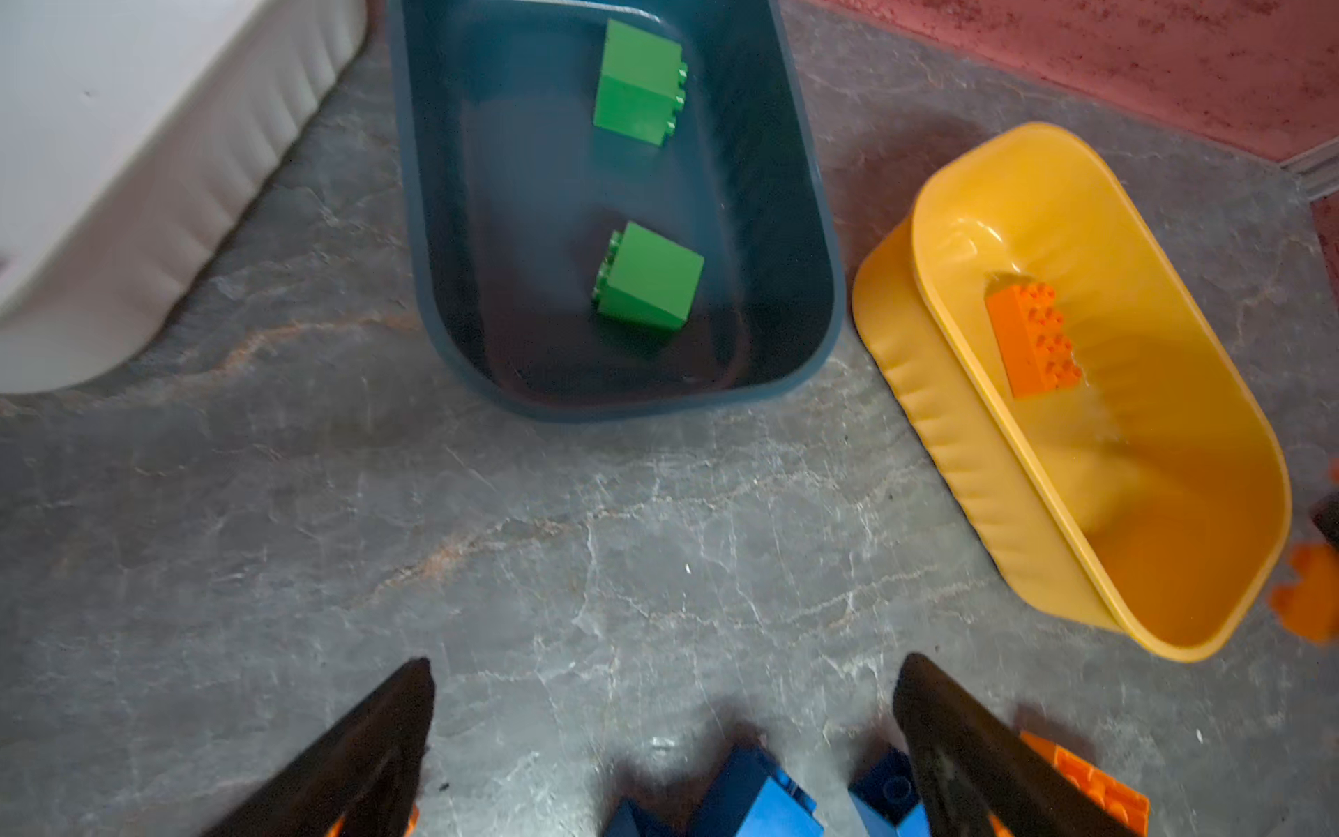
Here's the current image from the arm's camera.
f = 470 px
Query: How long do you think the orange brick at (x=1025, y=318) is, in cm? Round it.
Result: approximately 6 cm
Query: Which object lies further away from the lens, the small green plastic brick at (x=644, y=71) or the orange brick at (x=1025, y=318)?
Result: the orange brick
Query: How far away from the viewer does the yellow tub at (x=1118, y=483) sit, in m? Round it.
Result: approximately 0.30 m
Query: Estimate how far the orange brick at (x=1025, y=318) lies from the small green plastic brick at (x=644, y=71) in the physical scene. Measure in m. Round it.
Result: approximately 0.26 m
